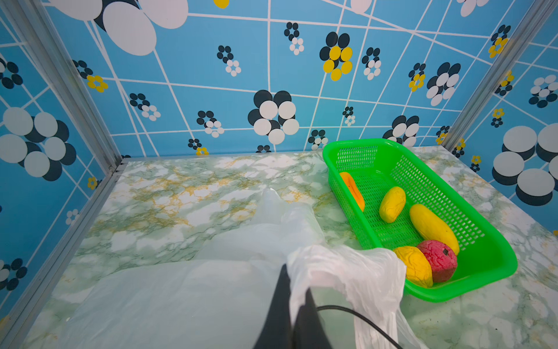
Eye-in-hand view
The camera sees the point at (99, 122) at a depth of 0.496 metres.
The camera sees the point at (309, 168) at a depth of 0.607 metres.
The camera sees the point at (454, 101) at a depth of 0.704 metres.
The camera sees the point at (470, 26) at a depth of 0.556 metres.
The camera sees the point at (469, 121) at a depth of 0.731 metres.
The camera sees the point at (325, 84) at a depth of 0.577 metres.
